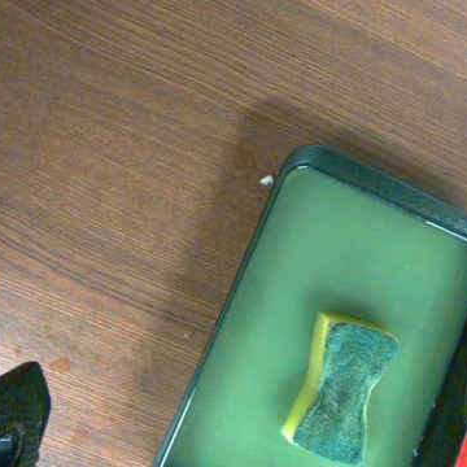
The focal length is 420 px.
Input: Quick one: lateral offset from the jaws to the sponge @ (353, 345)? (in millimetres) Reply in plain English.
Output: Lining my fingers up with the sponge @ (353, 345) takes a sideways move of 65 millimetres right.
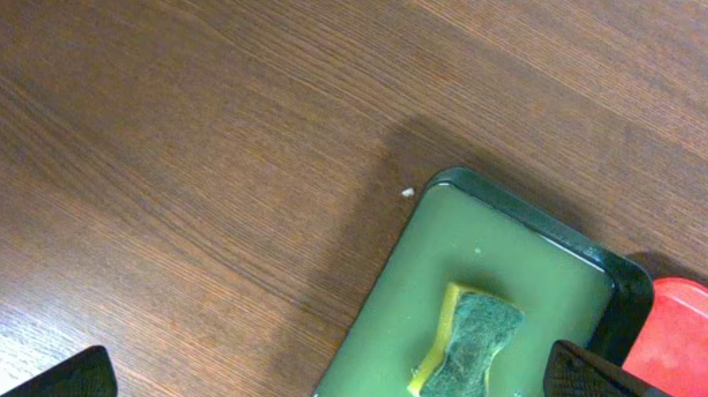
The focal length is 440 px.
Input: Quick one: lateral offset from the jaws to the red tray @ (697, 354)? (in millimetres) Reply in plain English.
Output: Lining my fingers up with the red tray @ (697, 354) takes a sideways move of 297 millimetres right.
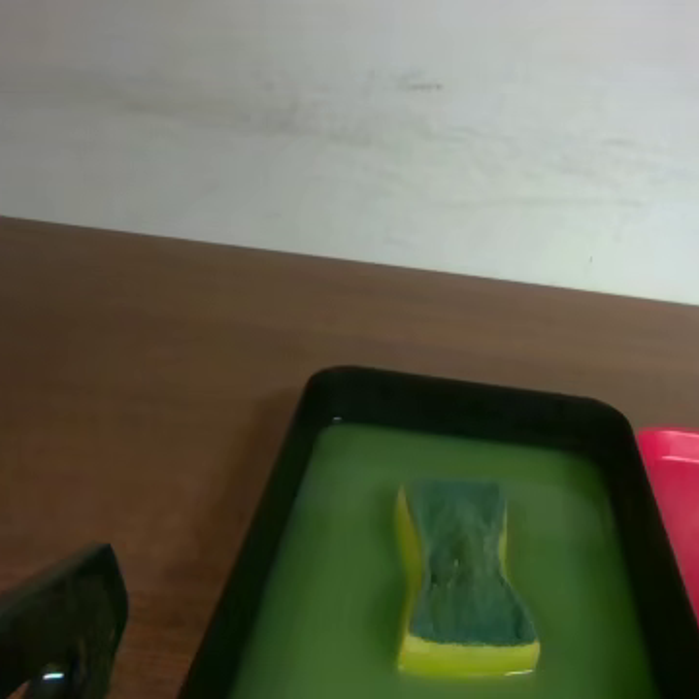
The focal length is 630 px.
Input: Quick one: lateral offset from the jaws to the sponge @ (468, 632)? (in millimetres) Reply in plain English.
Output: Lining my fingers up with the sponge @ (468, 632) takes a sideways move of 12 millimetres right.
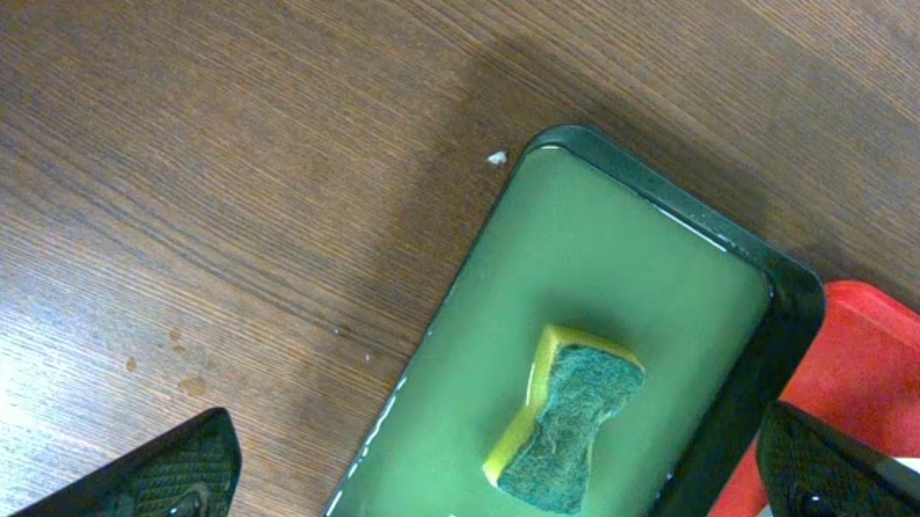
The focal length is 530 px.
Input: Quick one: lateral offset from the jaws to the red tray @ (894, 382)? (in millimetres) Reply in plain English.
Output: Lining my fingers up with the red tray @ (894, 382) takes a sideways move of 257 millimetres right.
